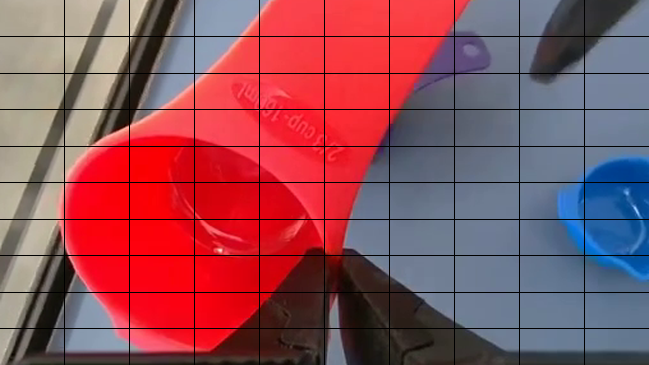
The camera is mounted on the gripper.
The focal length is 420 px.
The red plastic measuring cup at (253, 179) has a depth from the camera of 13.5 centimeters.
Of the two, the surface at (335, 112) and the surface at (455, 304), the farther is the surface at (455, 304).
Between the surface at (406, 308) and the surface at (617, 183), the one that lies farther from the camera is the surface at (617, 183).
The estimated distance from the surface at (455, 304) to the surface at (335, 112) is 20.3 centimeters.
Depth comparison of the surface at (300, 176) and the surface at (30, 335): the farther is the surface at (30, 335).
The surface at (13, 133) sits 162.4 centimeters from the camera.
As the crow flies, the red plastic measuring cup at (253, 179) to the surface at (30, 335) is 28.8 centimeters.
